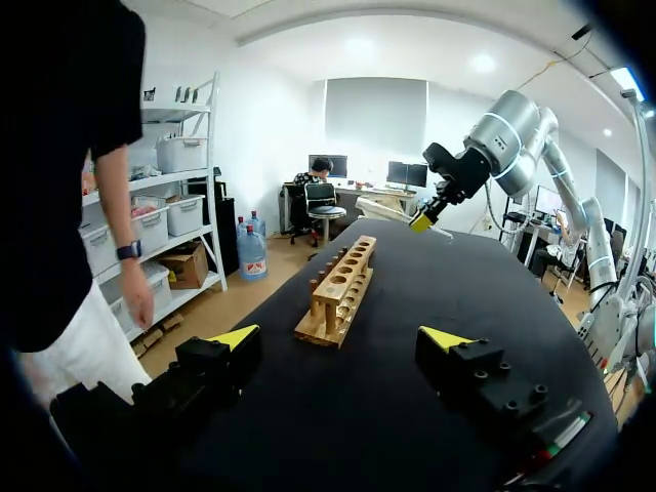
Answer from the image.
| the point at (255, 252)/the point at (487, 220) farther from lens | the point at (487, 220) |
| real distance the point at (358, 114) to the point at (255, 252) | 2.29 m |
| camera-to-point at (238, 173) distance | 2.10 m |
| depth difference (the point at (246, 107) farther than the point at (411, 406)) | 1.67 m |
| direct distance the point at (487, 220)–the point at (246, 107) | 3.39 m |
